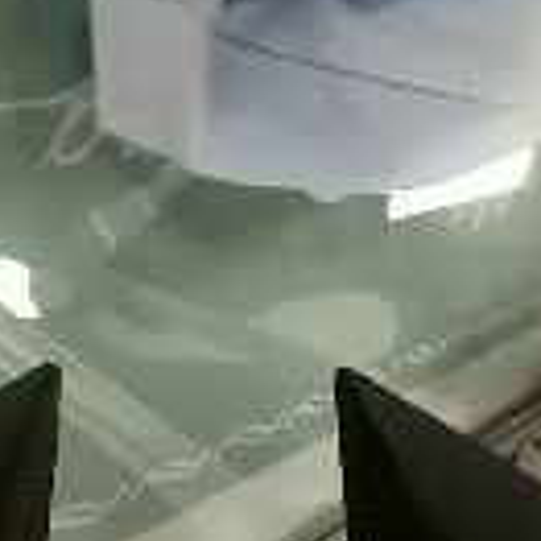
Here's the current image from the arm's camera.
**Question:** please estimate depth for point (x=26, y=324)
a: 45.0 cm
b: 10.7 cm
c: 5.2 cm
d: 22.0 cm
**Answer:** d

**Question:** Not the pixel distance, the real one: how far is point (x=448, y=233) from point (x=295, y=200)?
a: 18.4 cm
b: 10.2 cm
**Answer:** b

**Question:** I need to know if point (x=295, y=200) is closer than 20 cm to the camera.
a: Yes
b: No
**Answer:** b

